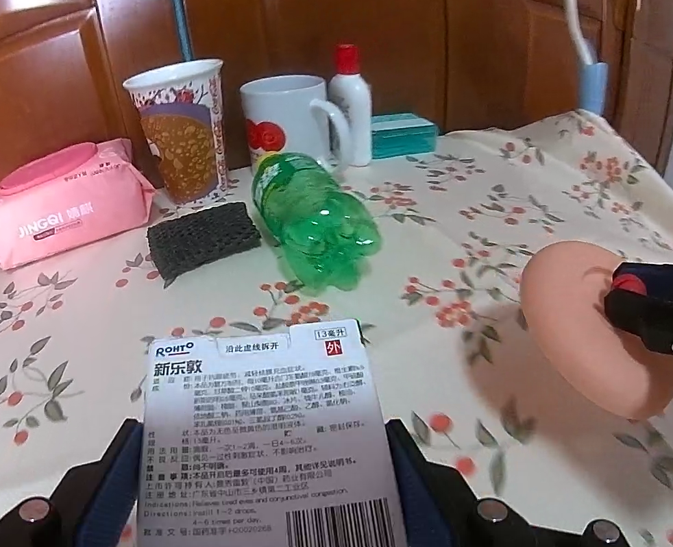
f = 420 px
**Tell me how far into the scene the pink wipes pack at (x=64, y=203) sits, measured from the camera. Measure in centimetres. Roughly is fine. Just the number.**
30

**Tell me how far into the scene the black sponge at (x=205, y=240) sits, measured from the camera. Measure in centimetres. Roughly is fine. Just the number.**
31

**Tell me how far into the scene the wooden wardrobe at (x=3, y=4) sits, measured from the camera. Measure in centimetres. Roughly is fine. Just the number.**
24

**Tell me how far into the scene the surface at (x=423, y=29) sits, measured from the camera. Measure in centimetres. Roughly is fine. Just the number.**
45

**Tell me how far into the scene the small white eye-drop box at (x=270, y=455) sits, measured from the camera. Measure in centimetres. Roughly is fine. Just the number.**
10

